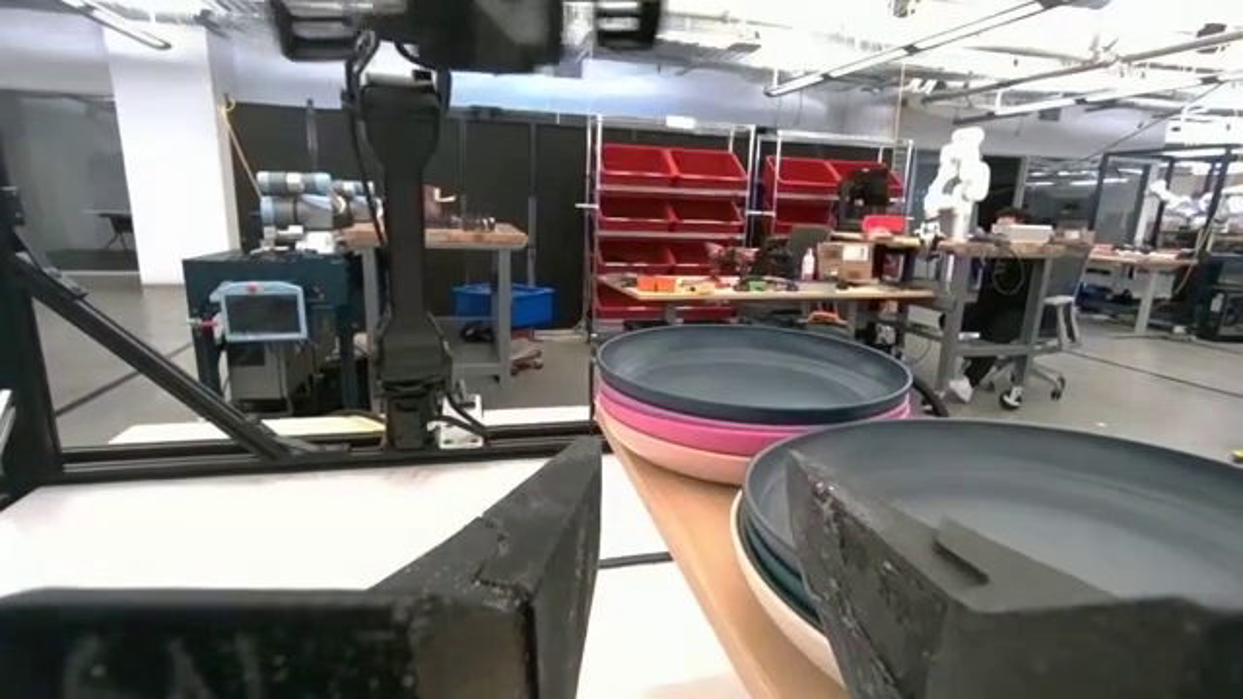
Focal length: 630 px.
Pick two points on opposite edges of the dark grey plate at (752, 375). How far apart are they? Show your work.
True size ≈ 18.0 cm
Edges: (603, 375), (909, 375)
Apparent size = 909 − 603 = 306 px
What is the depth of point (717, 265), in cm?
333.7
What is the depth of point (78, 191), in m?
4.272
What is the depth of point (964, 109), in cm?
494.2
